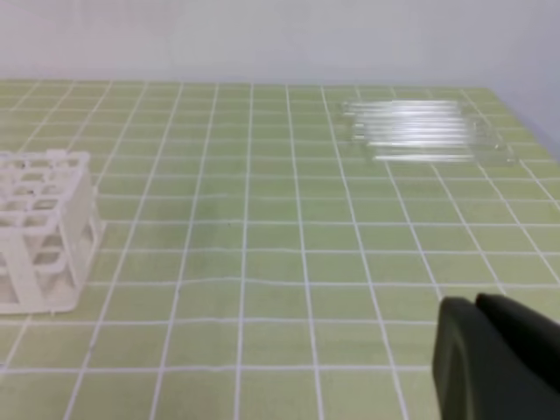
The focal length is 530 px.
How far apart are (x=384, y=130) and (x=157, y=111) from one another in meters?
0.270

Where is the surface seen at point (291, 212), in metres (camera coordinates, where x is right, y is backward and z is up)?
(0.018, -0.467, 0.011)

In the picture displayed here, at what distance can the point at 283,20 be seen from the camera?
2.281 feet

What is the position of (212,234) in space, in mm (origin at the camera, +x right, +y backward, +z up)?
(-48, -438, -7)

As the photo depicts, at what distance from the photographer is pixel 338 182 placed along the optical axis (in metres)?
0.512

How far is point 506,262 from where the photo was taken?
0.416m

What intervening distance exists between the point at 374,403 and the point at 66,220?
222 mm

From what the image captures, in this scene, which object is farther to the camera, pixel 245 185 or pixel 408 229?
pixel 245 185

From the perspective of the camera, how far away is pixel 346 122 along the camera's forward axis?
2.061ft

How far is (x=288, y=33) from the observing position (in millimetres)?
704

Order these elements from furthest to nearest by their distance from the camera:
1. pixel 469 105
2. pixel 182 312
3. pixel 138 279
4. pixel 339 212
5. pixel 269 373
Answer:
pixel 469 105
pixel 339 212
pixel 138 279
pixel 182 312
pixel 269 373

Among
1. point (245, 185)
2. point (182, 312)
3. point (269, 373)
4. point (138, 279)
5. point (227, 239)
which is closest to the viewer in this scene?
point (269, 373)

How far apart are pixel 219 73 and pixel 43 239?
451 mm

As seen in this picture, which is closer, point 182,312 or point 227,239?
point 182,312

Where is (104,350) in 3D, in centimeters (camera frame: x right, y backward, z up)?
(-10.3, -33.3, -7.8)

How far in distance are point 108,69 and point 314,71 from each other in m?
0.279

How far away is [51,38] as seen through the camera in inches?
27.69

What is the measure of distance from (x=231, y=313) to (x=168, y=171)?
0.208 metres

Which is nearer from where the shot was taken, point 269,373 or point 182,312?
point 269,373

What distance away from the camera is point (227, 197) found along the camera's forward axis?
1.593ft

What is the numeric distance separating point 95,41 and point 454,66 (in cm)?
48.1

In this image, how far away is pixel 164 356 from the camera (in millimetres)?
329

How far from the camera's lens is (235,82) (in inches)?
28.63
